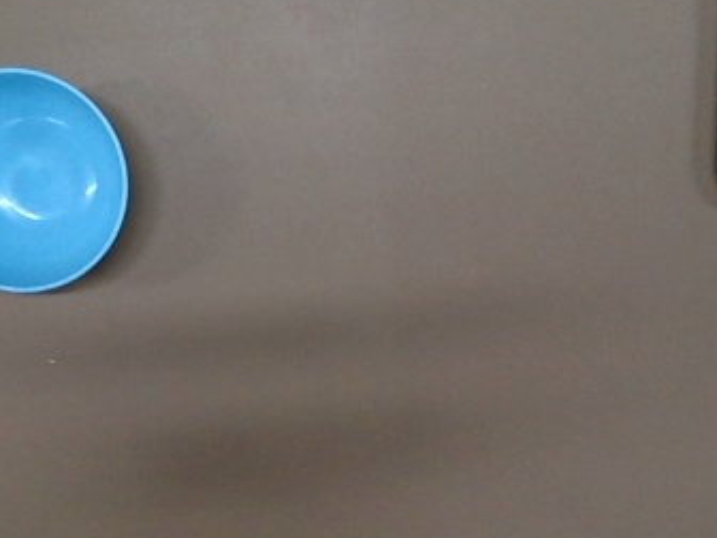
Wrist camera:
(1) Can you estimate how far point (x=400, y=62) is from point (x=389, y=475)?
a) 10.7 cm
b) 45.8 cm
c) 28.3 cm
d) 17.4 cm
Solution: c
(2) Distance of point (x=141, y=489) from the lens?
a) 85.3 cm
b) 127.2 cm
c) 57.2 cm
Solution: c
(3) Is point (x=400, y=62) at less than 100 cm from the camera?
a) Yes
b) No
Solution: a
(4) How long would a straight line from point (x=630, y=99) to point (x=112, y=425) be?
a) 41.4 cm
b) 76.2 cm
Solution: a
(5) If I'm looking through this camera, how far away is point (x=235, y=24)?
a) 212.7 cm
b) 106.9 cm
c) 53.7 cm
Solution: c
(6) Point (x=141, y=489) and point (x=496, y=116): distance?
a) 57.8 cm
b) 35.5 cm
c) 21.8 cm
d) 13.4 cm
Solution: b
